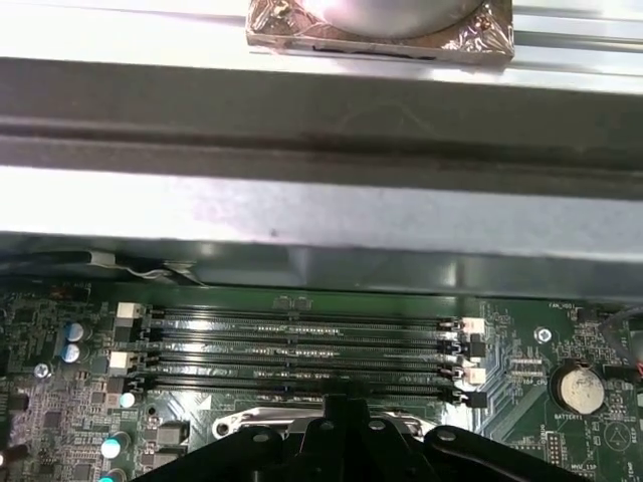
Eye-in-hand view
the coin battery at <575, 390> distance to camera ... 18 cm
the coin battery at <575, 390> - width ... 2 cm
